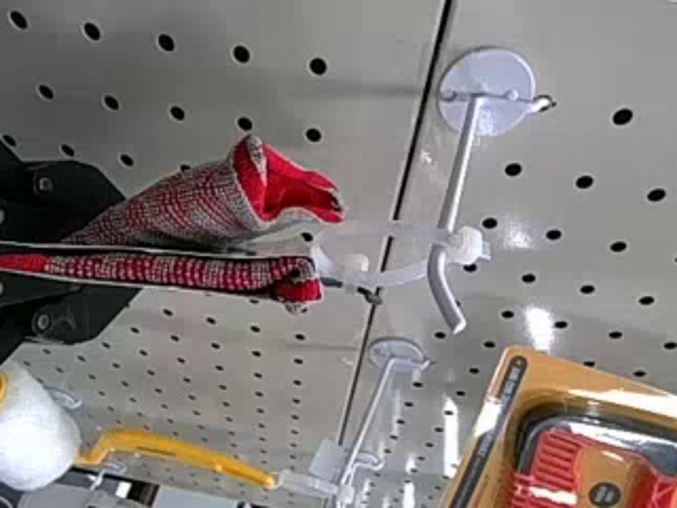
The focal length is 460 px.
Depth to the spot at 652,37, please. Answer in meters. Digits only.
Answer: 0.143
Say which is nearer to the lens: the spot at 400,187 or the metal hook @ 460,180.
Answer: metal hook @ 460,180
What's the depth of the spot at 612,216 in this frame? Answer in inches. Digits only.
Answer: 7.5
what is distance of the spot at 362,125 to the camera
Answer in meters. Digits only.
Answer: 0.181
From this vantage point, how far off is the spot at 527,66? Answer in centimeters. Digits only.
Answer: 15.5
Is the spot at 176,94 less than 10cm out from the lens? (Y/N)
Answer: N.
